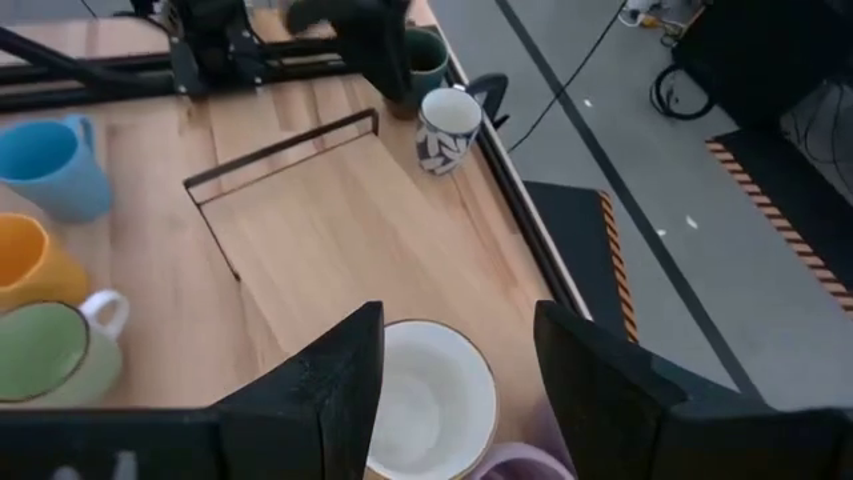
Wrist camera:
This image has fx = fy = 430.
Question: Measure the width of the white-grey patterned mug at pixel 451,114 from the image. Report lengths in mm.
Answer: Roughly 87 mm

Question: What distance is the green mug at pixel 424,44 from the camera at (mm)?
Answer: Roughly 643 mm

